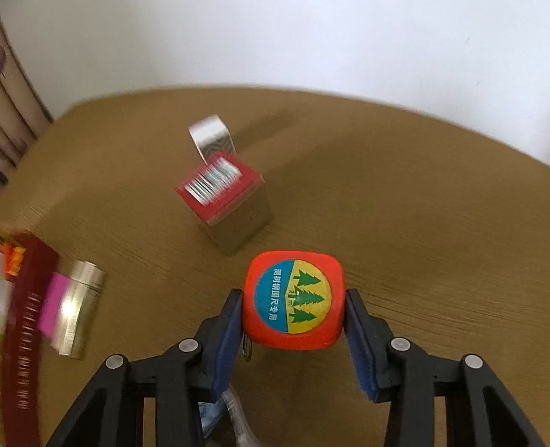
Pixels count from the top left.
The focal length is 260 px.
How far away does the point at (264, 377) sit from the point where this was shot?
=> Roughly 13.8 cm
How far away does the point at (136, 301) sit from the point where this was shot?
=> Roughly 18.5 cm
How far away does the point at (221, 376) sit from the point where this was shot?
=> Roughly 6.8 cm
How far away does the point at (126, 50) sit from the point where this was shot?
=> Roughly 33.1 cm
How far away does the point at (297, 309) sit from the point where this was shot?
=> Roughly 9.7 cm
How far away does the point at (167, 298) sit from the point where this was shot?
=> Roughly 18.2 cm
